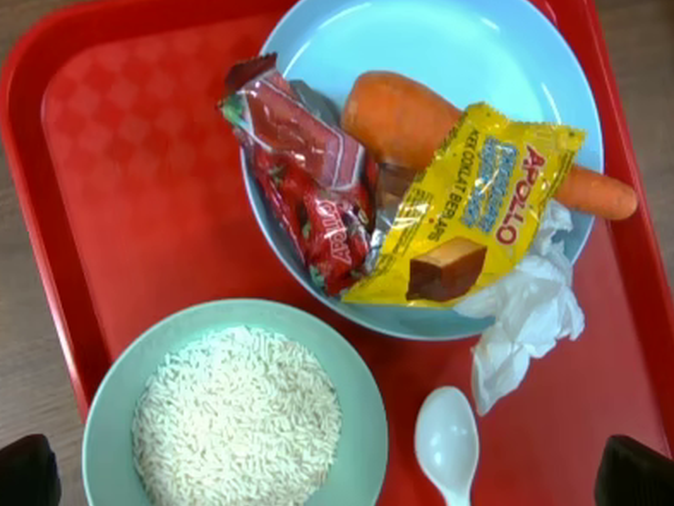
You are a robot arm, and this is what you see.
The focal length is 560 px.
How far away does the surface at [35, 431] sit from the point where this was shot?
248 mm
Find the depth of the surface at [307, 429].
259 mm
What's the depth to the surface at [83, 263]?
255 mm
